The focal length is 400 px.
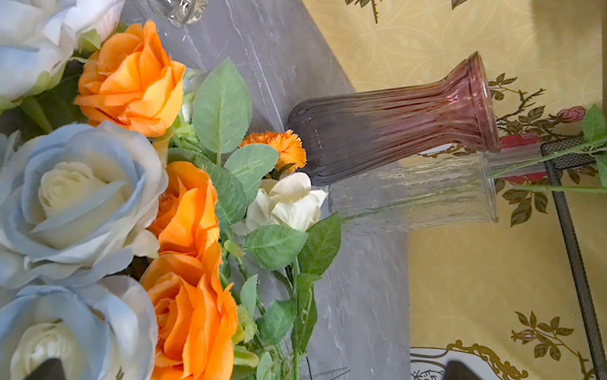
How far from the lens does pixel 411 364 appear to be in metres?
0.85

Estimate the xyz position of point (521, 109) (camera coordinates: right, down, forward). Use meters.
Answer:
(0.410, -0.150, 0.826)

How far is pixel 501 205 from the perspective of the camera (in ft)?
2.98

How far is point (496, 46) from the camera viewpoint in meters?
0.70

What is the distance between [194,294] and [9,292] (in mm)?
91

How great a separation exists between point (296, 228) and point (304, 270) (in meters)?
0.03

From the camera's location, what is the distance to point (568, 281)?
0.80m

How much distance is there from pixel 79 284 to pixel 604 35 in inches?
31.57

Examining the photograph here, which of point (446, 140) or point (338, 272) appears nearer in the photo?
point (446, 140)

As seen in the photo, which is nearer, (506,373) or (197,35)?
(197,35)

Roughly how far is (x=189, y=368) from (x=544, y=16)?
700mm

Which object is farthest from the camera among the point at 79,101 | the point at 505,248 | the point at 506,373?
the point at 505,248

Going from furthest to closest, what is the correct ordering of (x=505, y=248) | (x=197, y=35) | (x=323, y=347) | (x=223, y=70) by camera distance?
1. (x=505, y=248)
2. (x=323, y=347)
3. (x=197, y=35)
4. (x=223, y=70)

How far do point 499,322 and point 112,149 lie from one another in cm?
82.3

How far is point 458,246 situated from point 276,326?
0.67 meters

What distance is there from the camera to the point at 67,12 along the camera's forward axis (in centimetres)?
16.7

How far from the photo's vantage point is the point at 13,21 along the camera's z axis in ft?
0.48

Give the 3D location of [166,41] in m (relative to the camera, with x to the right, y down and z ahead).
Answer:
(-0.120, -0.122, 0.326)

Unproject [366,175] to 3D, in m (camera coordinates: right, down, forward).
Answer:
(0.079, -0.021, 0.549)

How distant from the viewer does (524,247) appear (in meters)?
0.85

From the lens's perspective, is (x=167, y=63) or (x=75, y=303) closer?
(x=75, y=303)

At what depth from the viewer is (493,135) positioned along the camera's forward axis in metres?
0.40

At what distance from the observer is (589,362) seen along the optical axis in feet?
2.43
